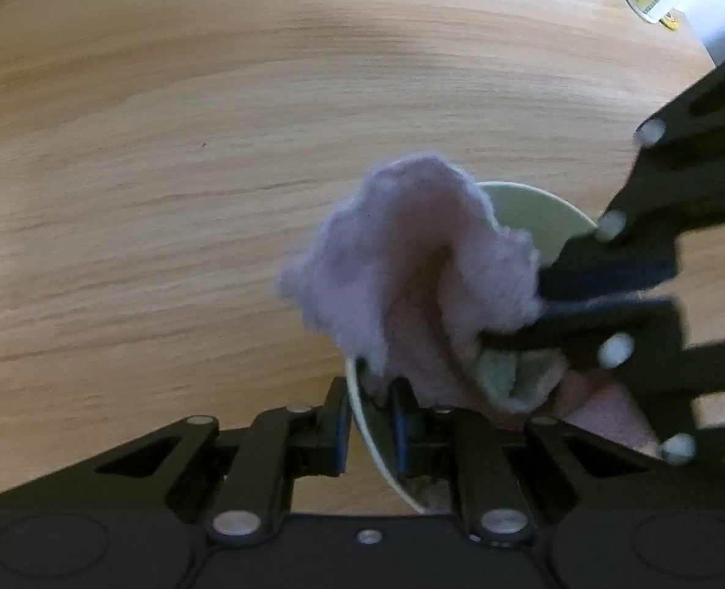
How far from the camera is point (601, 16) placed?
291 millimetres

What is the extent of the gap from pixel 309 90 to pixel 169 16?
0.096 metres

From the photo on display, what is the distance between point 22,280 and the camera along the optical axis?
0.533 ft

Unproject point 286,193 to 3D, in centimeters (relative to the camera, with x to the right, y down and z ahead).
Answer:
(-3.5, -4.5, 19.9)

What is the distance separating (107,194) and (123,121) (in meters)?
0.039

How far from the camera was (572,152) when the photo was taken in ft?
0.805

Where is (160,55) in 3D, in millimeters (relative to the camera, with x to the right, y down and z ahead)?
(-106, -123, 196)

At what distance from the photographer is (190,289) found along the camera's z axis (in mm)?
182

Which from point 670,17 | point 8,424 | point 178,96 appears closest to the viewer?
point 8,424

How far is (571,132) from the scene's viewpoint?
0.248 m

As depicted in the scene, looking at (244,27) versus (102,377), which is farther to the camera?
(244,27)

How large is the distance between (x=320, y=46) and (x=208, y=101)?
69 mm

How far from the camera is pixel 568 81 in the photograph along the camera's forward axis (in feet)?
0.848

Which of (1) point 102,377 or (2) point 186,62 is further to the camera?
(2) point 186,62

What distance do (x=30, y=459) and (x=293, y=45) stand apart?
9.50 inches

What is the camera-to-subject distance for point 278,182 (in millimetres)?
199

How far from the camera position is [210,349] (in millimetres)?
180

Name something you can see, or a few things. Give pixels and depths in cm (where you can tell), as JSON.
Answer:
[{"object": "lilac cloth", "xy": [409, 287]}, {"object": "pale green bowl", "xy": [550, 220], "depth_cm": 16.6}]
